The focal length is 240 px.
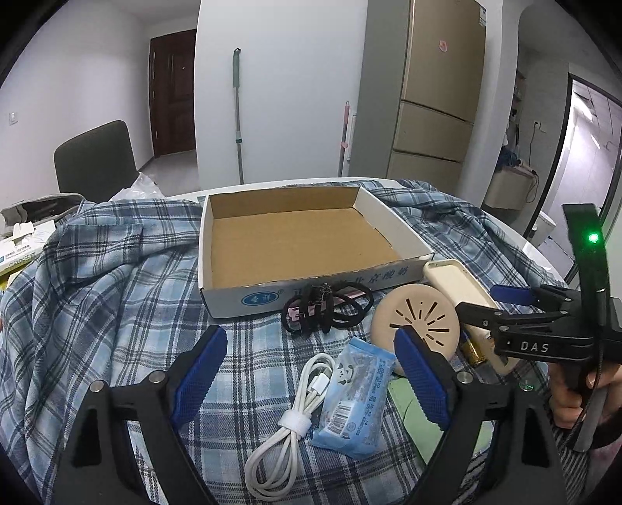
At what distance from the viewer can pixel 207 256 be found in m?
0.229

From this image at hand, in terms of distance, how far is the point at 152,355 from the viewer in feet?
0.530

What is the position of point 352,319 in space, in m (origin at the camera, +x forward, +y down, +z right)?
(0.210, 0.051, 0.038)

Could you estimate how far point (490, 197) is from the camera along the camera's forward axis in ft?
4.727

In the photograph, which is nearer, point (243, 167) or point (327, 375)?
point (327, 375)

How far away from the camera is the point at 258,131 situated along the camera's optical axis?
1.176m

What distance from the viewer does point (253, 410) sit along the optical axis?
14.4 cm

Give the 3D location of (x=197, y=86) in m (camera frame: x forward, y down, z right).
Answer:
(0.905, -0.935, -0.601)

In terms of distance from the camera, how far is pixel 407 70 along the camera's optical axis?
713 millimetres

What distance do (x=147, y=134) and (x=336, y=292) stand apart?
4108 mm

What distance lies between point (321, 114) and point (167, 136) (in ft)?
10.365

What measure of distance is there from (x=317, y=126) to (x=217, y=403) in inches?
56.30

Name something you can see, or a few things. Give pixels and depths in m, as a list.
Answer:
- tissue pack (356,400): 0.126 m

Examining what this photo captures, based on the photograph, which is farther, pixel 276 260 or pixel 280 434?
pixel 276 260

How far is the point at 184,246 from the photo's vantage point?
0.269 meters

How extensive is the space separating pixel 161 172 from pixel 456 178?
3.228 metres

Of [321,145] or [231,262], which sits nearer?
[231,262]

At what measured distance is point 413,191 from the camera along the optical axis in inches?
15.47
